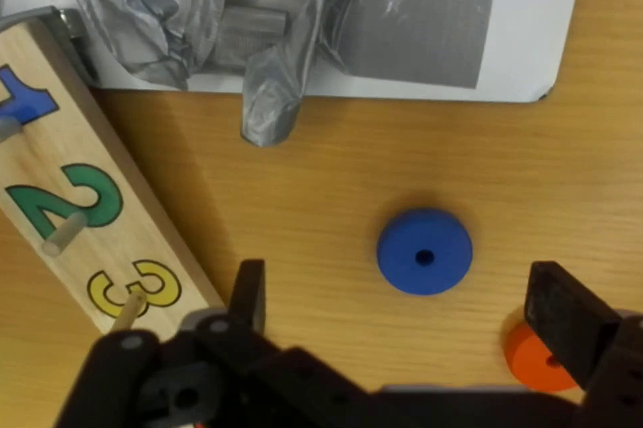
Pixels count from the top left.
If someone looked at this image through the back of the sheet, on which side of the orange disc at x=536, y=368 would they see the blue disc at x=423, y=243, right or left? Right.
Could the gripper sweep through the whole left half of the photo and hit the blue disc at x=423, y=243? No.
